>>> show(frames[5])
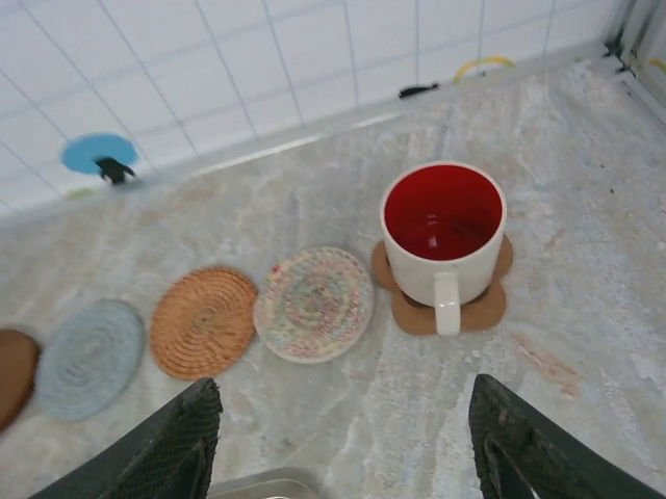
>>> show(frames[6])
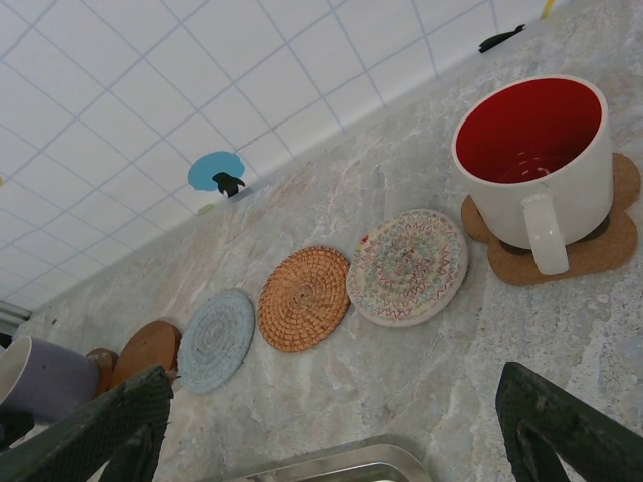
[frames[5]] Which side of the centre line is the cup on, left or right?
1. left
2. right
2
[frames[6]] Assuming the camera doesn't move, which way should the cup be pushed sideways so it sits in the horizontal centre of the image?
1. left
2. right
1
